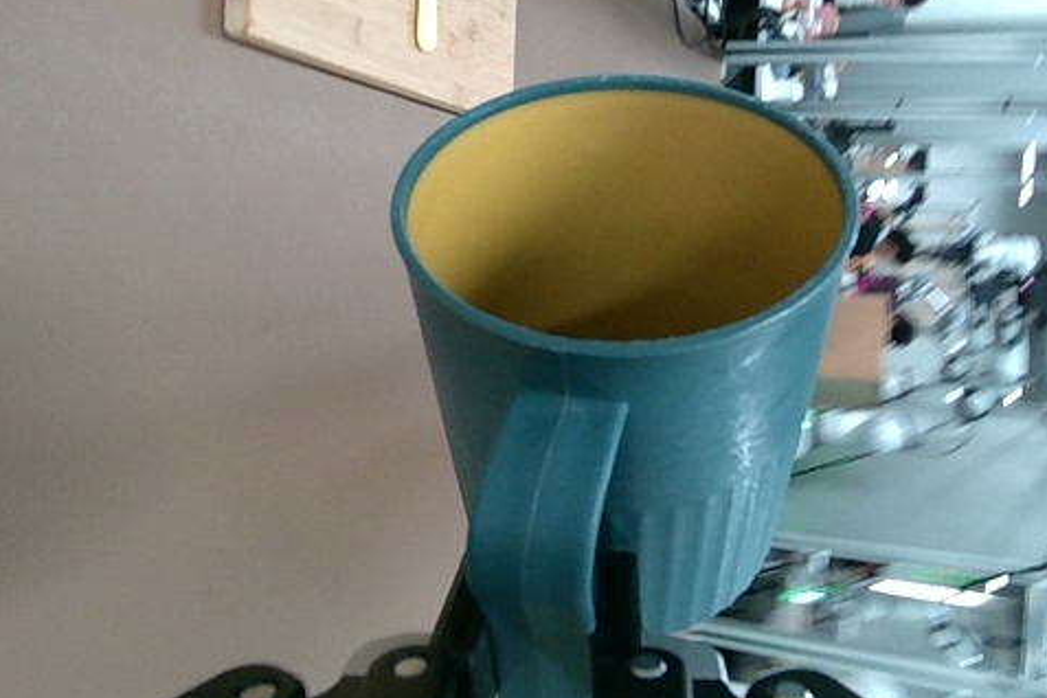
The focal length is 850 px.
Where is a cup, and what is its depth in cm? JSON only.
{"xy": [622, 244], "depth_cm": 18.8}
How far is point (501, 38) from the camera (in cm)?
72.9
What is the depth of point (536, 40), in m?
0.854
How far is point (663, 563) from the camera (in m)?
0.148
